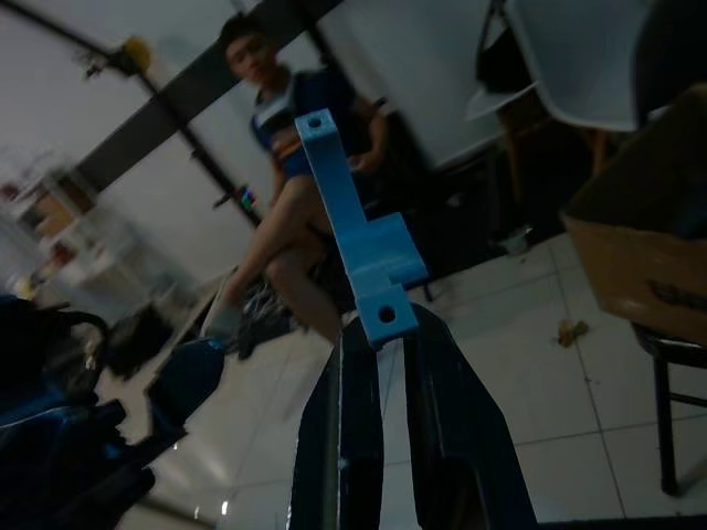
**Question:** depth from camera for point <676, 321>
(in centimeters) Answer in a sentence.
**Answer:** The range from the camera to point <676, 321> is 55.0 cm.

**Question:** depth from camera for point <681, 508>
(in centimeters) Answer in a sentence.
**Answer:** The range from the camera to point <681, 508> is 75.5 cm.

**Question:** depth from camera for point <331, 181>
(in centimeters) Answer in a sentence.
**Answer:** The range from the camera to point <331, 181> is 11.6 cm.

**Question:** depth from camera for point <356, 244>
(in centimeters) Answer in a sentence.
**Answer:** The range from the camera to point <356, 244> is 10.9 cm.

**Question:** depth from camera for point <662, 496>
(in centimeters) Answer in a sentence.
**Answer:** The range from the camera to point <662, 496> is 77.8 cm.

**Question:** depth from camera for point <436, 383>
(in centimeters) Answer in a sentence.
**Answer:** The range from the camera to point <436, 383> is 7.8 cm.

